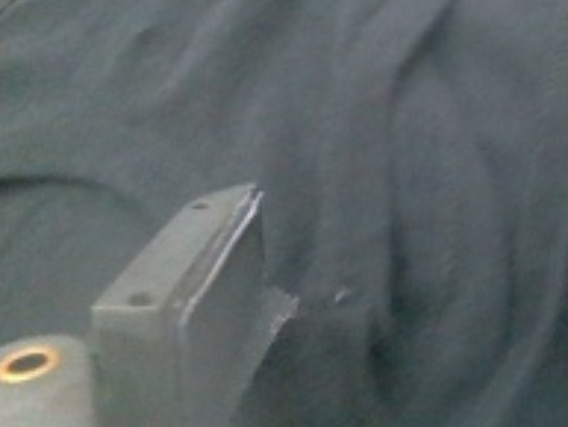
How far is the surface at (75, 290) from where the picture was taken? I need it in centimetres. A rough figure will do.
Roughly 15cm.
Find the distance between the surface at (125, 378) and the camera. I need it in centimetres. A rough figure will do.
Approximately 7cm.
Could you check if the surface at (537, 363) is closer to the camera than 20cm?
yes
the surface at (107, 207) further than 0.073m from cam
yes
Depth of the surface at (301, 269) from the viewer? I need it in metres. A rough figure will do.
The surface at (301, 269) sits about 0.13m away.
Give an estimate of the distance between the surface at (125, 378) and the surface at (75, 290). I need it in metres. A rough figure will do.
Roughly 0.09m.
